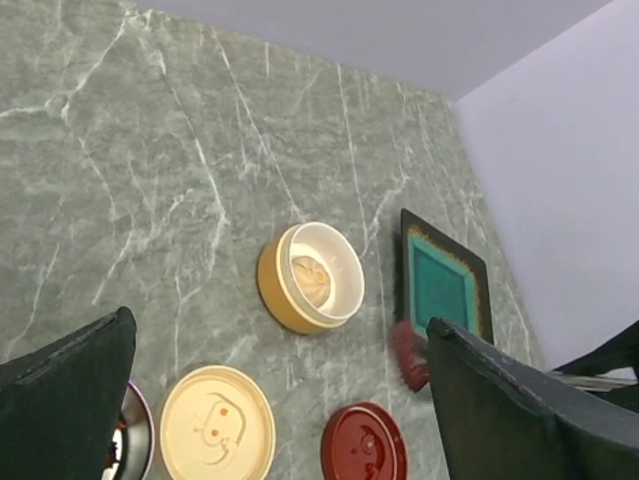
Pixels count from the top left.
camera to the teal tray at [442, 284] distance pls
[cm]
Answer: Approx. 79.6 cm
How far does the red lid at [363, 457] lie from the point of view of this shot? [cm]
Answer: Approx. 56.7 cm
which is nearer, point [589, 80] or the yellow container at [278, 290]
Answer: The yellow container at [278, 290]
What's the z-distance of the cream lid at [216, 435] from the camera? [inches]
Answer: Approx. 18.1 in
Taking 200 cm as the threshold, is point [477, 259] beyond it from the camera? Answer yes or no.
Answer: No
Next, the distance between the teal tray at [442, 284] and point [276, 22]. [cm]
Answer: Approx. 43.7 cm
